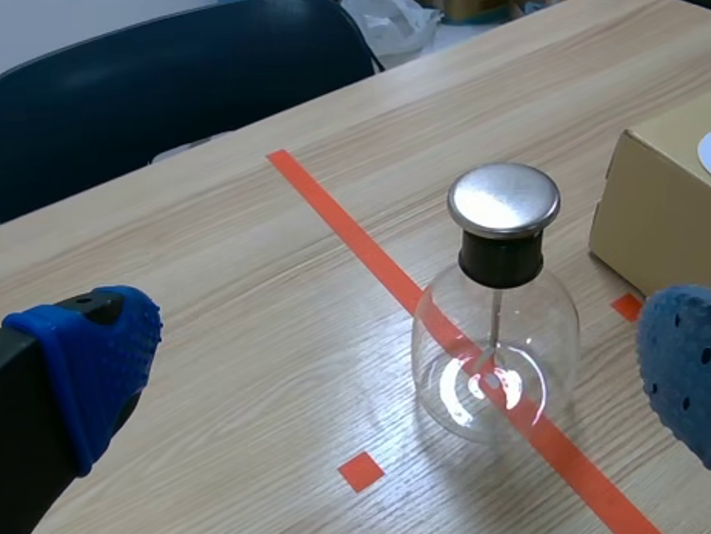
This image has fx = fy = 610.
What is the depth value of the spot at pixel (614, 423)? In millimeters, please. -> 350 mm
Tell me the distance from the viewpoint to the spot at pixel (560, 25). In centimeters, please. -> 69.1 cm
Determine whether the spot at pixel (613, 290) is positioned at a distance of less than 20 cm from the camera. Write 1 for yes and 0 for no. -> 0
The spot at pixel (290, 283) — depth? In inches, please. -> 17.9 in
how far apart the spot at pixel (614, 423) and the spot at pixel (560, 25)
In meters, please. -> 0.506 m
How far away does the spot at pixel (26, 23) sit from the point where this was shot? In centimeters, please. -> 125.9 cm
